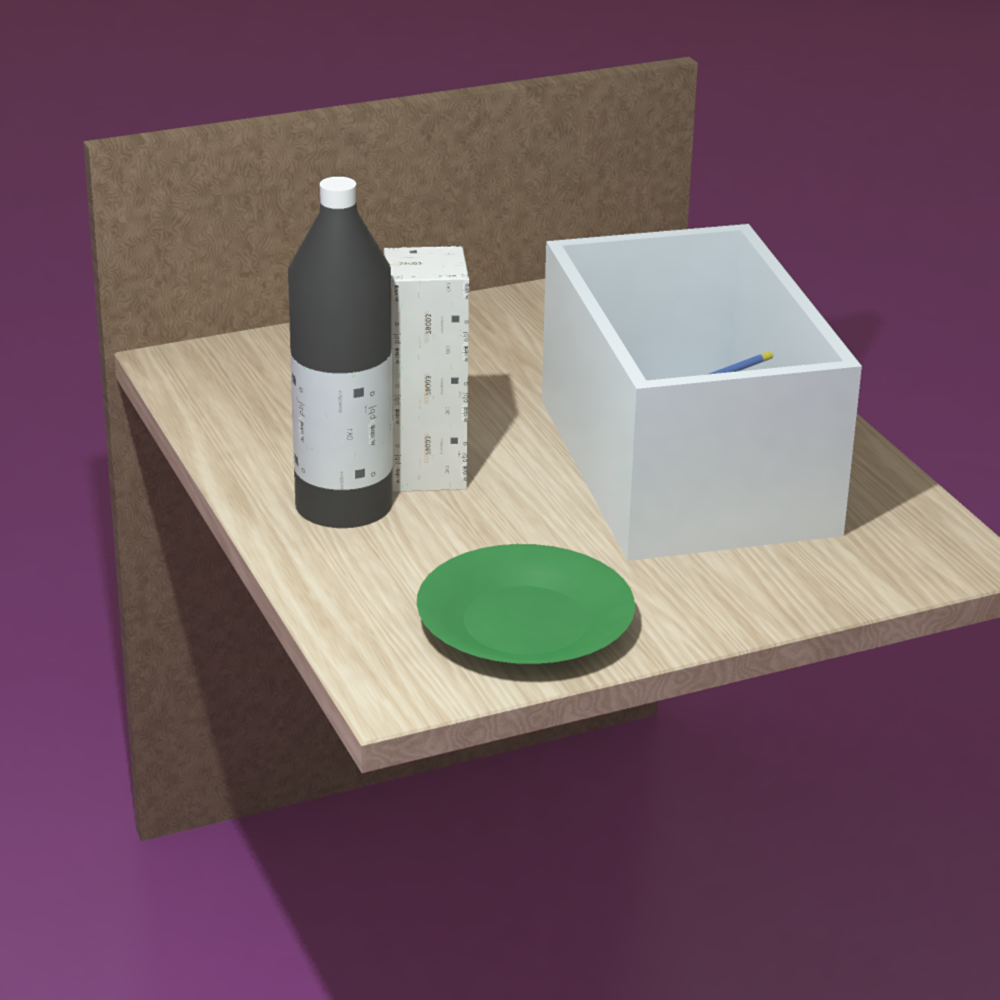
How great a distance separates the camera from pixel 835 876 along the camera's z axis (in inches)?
105.84

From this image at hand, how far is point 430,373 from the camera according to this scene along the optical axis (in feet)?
6.955

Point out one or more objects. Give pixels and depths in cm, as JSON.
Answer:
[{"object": "bottle", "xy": [341, 366], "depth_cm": 204.0}, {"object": "box", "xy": [429, 367], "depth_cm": 211.7}]

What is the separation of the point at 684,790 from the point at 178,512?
71.0 cm

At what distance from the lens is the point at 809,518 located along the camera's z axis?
210.8 centimetres

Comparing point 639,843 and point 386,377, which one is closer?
point 386,377

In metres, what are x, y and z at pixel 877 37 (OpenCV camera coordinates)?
(0.799, -0.978, 5.060)

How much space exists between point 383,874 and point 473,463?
2.127 feet

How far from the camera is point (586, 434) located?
217.7 centimetres

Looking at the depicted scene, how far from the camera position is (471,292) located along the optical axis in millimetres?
2540

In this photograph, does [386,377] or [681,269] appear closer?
[386,377]

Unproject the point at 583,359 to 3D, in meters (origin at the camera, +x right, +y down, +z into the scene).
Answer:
(0.075, -0.127, 2.159)

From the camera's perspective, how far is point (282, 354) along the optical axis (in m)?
2.409

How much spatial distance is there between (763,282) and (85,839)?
3.448ft

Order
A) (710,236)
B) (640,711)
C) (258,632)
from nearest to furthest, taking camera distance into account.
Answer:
1. (710,236)
2. (258,632)
3. (640,711)

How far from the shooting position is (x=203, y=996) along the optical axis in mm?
2503

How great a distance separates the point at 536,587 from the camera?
80.22 inches

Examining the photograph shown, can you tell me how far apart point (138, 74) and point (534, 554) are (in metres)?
2.984
